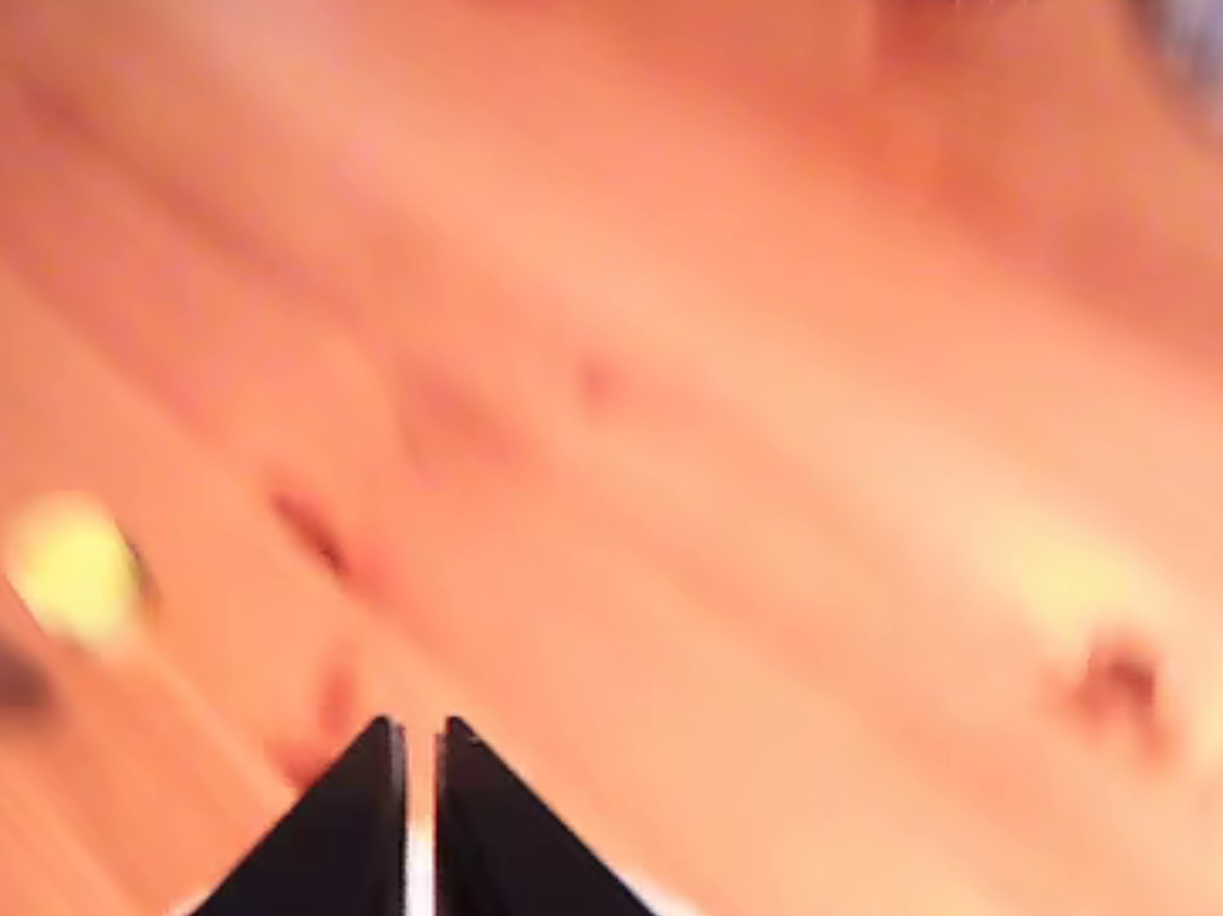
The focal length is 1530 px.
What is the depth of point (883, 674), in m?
0.387
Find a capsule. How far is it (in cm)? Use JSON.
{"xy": [72, 566], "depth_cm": 42.9}
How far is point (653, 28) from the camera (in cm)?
52.5
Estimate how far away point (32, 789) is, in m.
0.414
